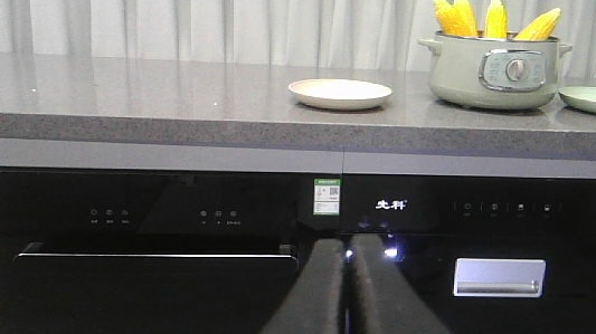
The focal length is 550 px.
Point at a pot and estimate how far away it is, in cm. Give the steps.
Location: (508, 74)
Edge pixels: (431, 69), (558, 73)
Apparent span = sqrt((558 - 431)^2 + (73 - 69)^2) = 127 px
Real span: about 23.3 cm
Distance = focal length * real span / apparent span = 550 * 23.3 / 127 = 100.9 cm
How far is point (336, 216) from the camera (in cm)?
94.4
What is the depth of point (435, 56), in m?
1.078
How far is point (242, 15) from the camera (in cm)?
144.6
